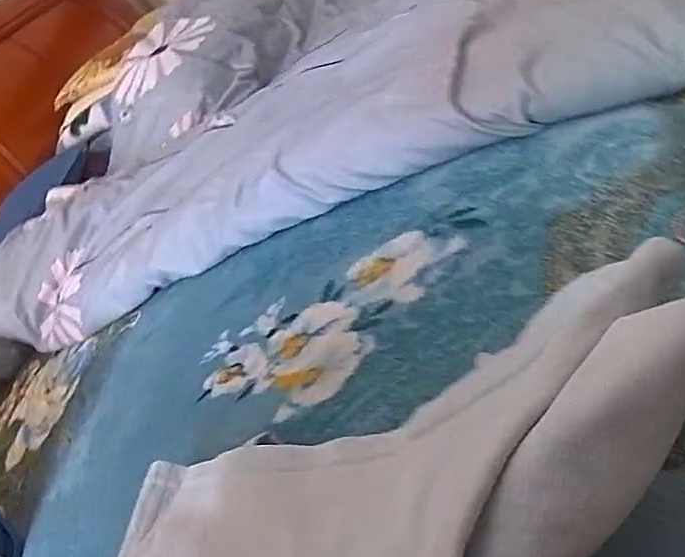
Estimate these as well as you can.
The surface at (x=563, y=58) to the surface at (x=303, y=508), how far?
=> 359mm.
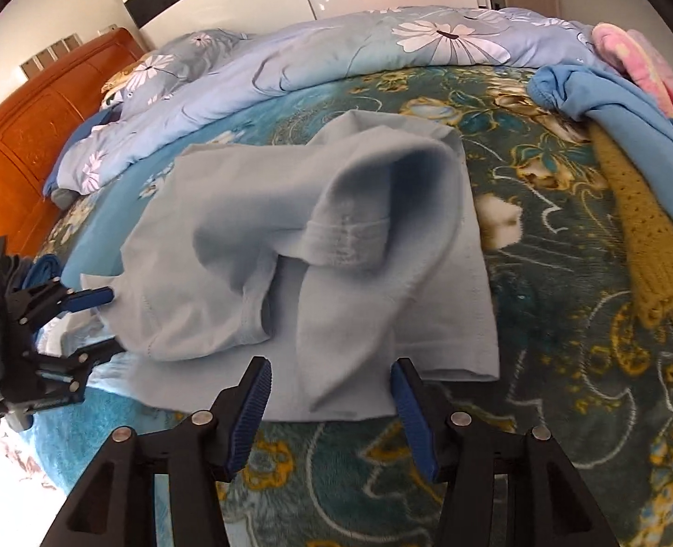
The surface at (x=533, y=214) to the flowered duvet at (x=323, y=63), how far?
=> 417mm.
